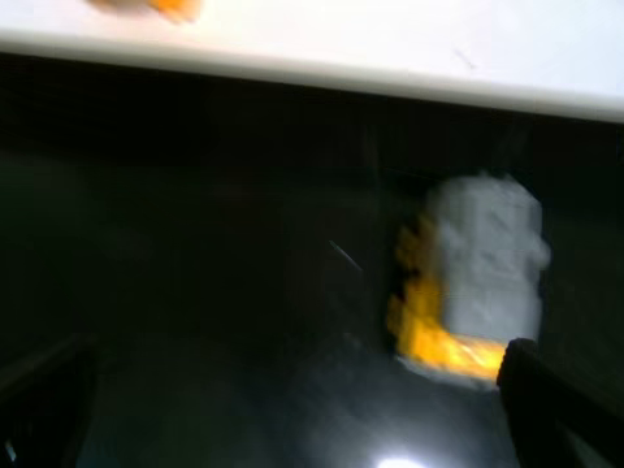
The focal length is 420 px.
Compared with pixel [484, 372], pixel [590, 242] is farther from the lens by 2.5 inches.
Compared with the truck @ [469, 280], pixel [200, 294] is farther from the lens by 2.2 inches.
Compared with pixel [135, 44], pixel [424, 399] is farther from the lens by 1.9 inches.
